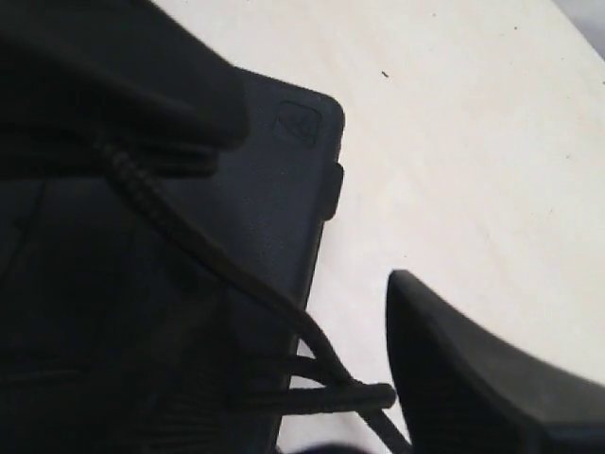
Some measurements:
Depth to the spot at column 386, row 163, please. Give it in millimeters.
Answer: 282 mm.
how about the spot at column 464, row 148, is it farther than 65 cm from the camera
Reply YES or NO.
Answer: NO.
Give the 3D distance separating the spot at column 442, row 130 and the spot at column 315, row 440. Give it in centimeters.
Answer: 19 cm.
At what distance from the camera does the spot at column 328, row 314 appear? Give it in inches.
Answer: 10 in.
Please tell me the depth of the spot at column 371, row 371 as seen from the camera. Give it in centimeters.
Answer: 25 cm.
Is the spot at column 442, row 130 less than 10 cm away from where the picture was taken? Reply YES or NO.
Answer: NO.
